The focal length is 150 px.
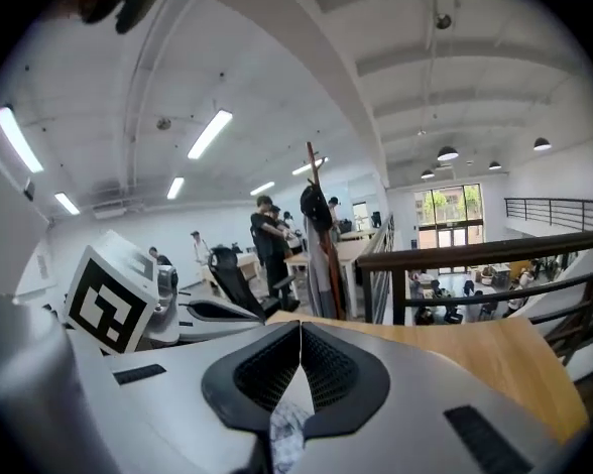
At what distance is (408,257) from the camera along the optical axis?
45.7cm

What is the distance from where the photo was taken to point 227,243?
4.950 meters

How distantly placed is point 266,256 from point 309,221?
44.79 inches

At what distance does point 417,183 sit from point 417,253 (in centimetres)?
627.4

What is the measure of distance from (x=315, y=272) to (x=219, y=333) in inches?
37.54

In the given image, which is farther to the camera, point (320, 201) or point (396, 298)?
point (320, 201)

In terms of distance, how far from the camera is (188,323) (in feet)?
0.408

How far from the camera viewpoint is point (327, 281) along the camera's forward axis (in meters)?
1.035

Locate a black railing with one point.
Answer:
[482, 254]

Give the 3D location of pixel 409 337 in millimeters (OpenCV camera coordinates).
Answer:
(386, 337, 382)

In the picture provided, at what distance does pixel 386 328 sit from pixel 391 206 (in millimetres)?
6007

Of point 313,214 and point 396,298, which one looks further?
point 313,214

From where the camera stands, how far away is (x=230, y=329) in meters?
0.138

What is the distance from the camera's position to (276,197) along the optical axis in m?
5.449

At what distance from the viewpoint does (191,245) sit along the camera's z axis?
4.083m

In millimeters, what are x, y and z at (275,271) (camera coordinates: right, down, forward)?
(-282, 471, 2023)

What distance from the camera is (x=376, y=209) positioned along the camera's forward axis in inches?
166.86
